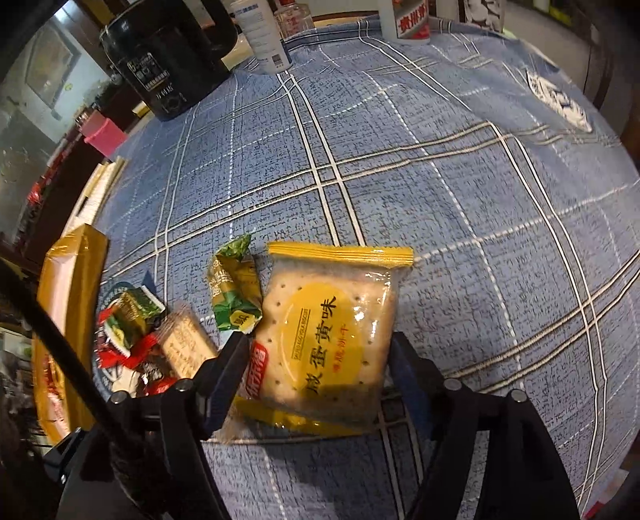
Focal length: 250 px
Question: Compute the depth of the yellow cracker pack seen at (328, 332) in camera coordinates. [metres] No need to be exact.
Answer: 0.11 metres.

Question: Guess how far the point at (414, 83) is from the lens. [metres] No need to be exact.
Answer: 0.18 metres.

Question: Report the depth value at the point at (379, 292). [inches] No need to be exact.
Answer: 4 inches.

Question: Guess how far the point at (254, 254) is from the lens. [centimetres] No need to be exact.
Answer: 16 centimetres.

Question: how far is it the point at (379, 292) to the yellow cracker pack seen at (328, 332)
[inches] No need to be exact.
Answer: 1 inch.

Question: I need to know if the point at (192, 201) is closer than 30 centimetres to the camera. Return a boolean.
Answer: True

